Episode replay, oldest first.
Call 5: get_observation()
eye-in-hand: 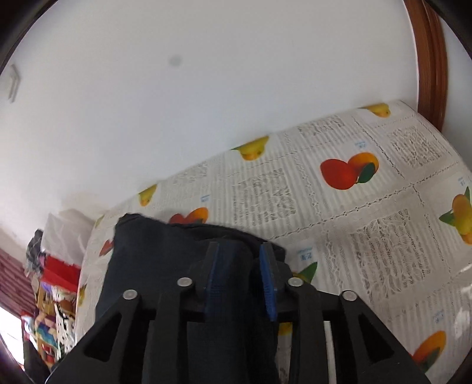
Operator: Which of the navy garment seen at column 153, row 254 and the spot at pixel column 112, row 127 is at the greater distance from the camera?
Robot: Looks like the spot at pixel column 112, row 127.
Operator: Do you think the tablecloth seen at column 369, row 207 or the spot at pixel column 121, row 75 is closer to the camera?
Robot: The tablecloth seen at column 369, row 207 is the nearer one.
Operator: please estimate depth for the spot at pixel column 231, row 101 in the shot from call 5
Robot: Close to 25.8 cm.
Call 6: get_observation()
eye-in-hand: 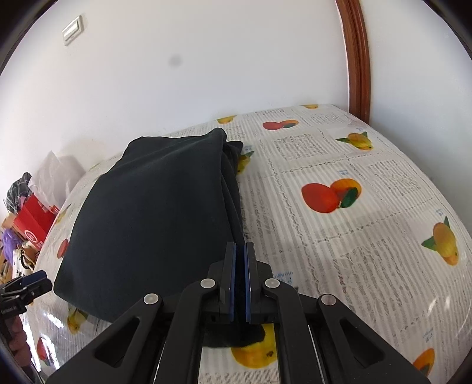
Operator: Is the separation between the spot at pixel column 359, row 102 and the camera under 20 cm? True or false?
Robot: False
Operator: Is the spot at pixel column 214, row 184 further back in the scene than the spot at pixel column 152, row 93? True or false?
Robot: False
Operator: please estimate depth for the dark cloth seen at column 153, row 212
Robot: Depth: 16.1 cm.
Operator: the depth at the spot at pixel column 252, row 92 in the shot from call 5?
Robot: Depth: 24.8 cm.
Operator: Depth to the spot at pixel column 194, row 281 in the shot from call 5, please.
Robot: 8.0 cm.
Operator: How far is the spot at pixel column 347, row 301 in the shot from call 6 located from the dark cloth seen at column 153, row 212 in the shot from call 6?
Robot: Around 19.4 cm, point to point.
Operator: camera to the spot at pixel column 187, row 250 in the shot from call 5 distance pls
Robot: About 19.5 cm from the camera.
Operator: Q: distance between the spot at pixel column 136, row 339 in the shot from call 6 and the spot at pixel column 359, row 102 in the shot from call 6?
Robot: 66.4 cm
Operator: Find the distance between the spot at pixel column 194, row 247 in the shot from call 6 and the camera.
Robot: Depth: 13.6 cm.
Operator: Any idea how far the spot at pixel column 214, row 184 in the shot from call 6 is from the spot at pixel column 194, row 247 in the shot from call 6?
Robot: My estimate is 6.5 cm.
